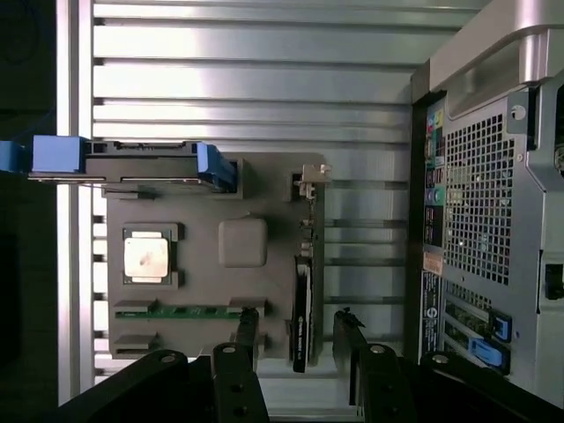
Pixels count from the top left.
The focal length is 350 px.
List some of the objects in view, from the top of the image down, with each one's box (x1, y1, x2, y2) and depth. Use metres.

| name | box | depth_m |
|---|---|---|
| silver computer case | [412, 0, 564, 407] | 0.233 |
| black blue drive bracket | [0, 136, 237, 192] | 0.194 |
| gray fixture board | [108, 153, 323, 358] | 0.349 |
| silver CPU processor | [124, 232, 169, 284] | 0.333 |
| green RAM stick | [115, 305, 240, 320] | 0.333 |

